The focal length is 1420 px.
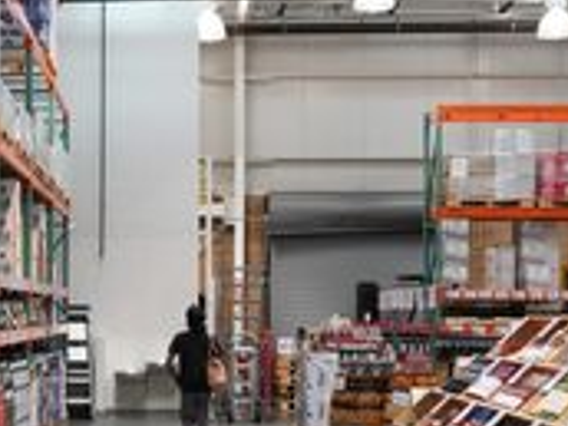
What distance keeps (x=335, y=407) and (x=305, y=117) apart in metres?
12.4

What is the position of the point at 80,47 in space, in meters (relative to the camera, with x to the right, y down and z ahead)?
(-3.09, -2.52, 21.53)

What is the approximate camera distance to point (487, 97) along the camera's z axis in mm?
25253

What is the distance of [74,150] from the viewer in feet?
69.7

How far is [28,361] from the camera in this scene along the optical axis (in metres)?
14.4

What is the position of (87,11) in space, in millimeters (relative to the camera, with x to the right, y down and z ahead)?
(-3002, -3089, 21655)

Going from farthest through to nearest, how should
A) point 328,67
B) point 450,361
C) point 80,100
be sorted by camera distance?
point 328,67, point 80,100, point 450,361

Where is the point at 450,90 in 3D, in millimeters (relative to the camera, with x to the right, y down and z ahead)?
(2813, -2090, 25291)

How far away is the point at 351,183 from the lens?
25.2 meters

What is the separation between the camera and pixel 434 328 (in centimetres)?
1443

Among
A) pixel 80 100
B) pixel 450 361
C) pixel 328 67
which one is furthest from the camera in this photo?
pixel 328 67

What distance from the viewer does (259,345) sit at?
70.5 ft

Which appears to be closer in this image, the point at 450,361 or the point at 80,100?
the point at 450,361

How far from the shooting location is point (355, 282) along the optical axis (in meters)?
24.4

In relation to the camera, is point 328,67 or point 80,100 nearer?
point 80,100

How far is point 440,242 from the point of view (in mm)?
14830

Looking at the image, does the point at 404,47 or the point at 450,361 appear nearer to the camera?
the point at 450,361

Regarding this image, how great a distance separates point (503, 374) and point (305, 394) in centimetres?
805

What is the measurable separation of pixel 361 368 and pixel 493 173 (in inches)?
103

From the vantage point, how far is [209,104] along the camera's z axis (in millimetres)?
25203

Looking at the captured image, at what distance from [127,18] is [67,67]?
1.18 meters

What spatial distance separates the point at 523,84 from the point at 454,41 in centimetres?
140

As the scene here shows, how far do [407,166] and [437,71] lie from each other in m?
1.71
